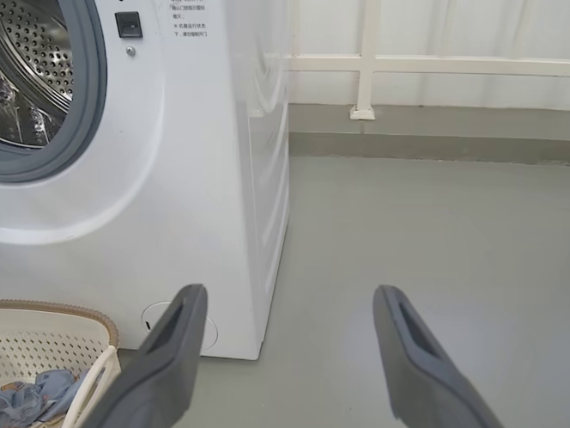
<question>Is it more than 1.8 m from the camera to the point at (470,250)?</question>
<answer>nope</answer>
